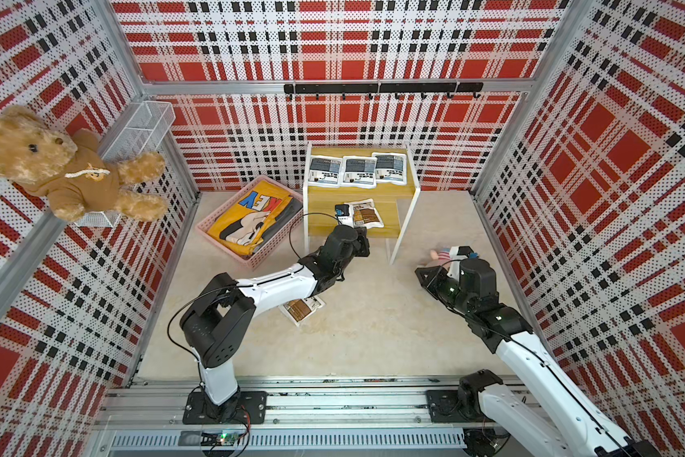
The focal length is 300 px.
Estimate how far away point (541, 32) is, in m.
0.824
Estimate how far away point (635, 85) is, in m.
0.645
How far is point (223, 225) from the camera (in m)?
1.049
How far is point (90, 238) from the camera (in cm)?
72.7
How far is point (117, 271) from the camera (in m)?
0.820
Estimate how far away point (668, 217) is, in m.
0.584
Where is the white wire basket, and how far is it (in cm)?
(143, 129), 78.9 cm
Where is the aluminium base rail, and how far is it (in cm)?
(400, 415), 74.3 cm
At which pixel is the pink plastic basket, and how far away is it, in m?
(202, 230), 1.034 m
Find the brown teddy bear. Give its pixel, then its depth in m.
(17, 143), 0.491 m
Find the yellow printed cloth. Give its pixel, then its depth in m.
(241, 228), 1.032 m
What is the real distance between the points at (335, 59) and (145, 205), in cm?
64.6
